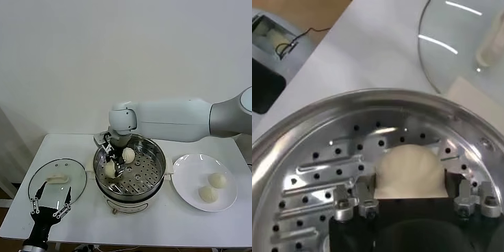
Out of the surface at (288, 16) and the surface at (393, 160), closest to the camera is the surface at (393, 160).
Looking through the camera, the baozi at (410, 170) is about 0.23 meters away.
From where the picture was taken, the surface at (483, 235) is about 0.12 meters away.
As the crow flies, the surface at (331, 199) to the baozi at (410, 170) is 0.09 meters.
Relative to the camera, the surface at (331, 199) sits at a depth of 0.25 meters.
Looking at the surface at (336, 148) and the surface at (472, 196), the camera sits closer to the surface at (472, 196).
